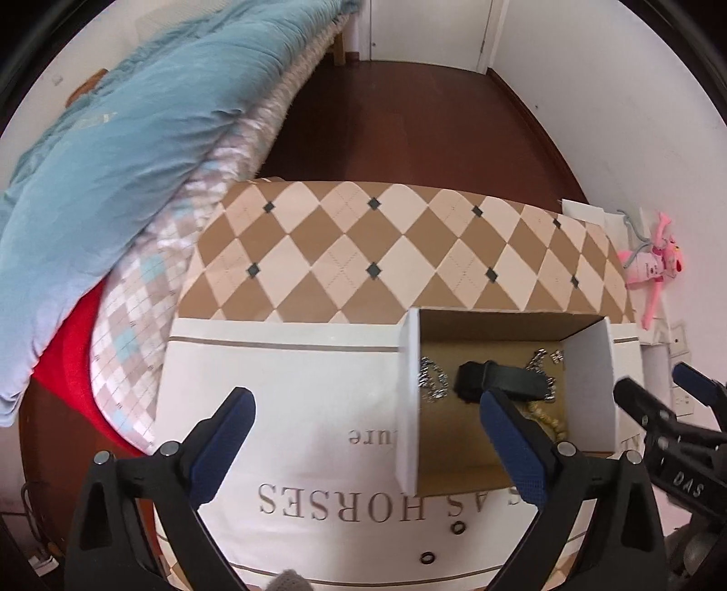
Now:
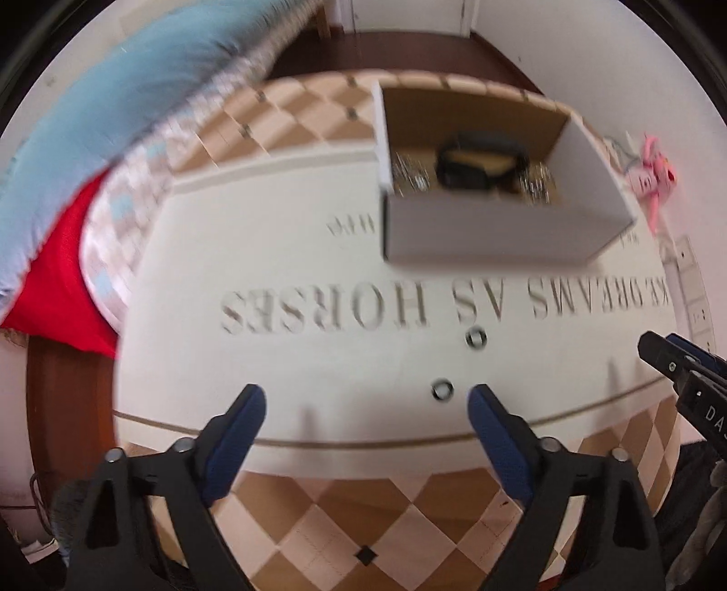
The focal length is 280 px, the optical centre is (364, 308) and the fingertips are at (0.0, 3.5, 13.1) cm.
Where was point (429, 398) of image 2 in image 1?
[417, 562]
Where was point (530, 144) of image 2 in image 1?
[552, 335]
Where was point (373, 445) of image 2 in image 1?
[372, 585]
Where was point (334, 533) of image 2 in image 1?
out of view
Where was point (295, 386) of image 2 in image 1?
[319, 554]
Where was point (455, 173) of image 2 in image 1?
[474, 392]
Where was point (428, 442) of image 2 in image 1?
[412, 583]
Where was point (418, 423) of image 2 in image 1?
[406, 574]
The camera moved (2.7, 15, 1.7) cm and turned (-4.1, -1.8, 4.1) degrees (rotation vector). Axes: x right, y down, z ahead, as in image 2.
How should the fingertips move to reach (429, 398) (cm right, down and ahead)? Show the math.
In image 1: (417, 562)
Lens distortion: too large to triangulate
Depth by eye ≈ 16.1 cm
Right of the camera ≈ 3.9 cm
Down from the camera ≈ 5.5 cm
Offset = (right, down, depth) − fingertips = (3.9, 5.5, 16.1) − (0.0, 3.5, 13.1) = (3.9, 2.0, 3.0) cm
If I closed now, would that point be between the fingertips? no
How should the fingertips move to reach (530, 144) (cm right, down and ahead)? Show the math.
In image 1: (552, 335)
Lens distortion: too large to triangulate
Depth by eye ≈ 19.4 cm
Right of the camera ≈ 15.6 cm
Down from the camera ≈ -15.4 cm
Offset = (right, down, depth) − fingertips = (15.6, -15.4, 19.4) − (0.0, 3.5, 13.1) = (15.6, -18.9, 6.3) cm
If I closed now, would that point be between the fingertips? no
